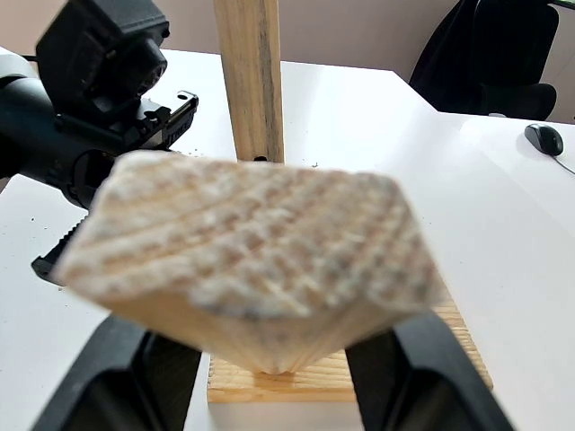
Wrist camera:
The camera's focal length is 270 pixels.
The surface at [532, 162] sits 51.9 centimeters from the camera.
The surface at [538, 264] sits 34.8 centimeters from the camera.
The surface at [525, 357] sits 26.7 centimeters from the camera.
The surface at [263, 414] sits 19.8 centimeters from the camera.
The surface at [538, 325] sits 29.1 centimeters from the camera.
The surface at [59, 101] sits 11.1 centimeters from the camera.
